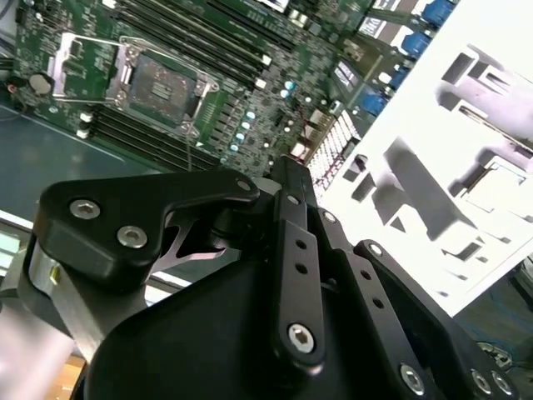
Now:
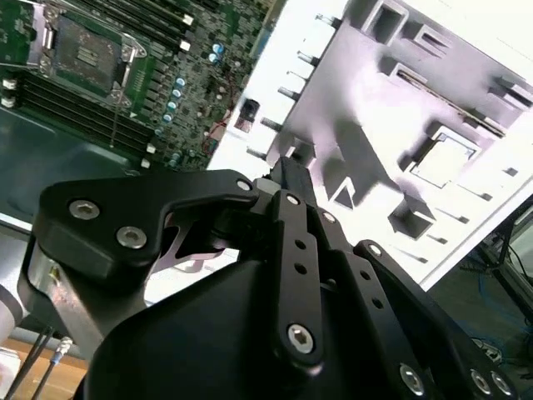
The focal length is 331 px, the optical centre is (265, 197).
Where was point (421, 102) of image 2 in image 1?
[478, 134]
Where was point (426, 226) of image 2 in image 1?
[475, 249]
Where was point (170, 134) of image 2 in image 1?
[233, 162]
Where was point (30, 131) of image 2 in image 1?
[102, 160]
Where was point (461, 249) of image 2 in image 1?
[501, 268]
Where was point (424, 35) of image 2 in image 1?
[488, 74]
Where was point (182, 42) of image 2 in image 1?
[258, 80]
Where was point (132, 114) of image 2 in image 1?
[198, 143]
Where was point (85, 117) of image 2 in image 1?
[153, 146]
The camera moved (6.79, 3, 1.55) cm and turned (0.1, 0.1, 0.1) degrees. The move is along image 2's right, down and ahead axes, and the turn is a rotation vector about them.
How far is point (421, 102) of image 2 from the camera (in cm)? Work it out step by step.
In image 1: (478, 134)
Lens distortion: small
With the camera's turn undone = (478, 134) rotated by (-0.1, -0.1, -0.1) degrees = (477, 134)
Parallax in x = 477 - 421 = 56 px
Pixels from centre = 477 - 265 = 212 px
Depth = (focal length * move right - pixels from centre * move ahead) / parallax = (331 * 6.79 - 212 * 1.55) / 56 = (2247.49 - 328.6) / 56 = 1918.89 / 56 = 34.3 cm
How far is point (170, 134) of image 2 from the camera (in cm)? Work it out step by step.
In image 1: (233, 162)
Lens distortion: small
With the camera's turn undone = (233, 162) rotated by (-0.1, -0.1, -0.1) degrees = (232, 163)
Parallax in x = 232 - 170 = 62 px
Pixels from centre = 232 - 265 = -33 px
Depth = (focal length * move right - pixels from centre * move ahead) / parallax = (331 * 6.79 - (-33) * 1.55) / 62 = (2247.49 - (-51.15)) / 62 = 2298.64 / 62 = 37.1 cm
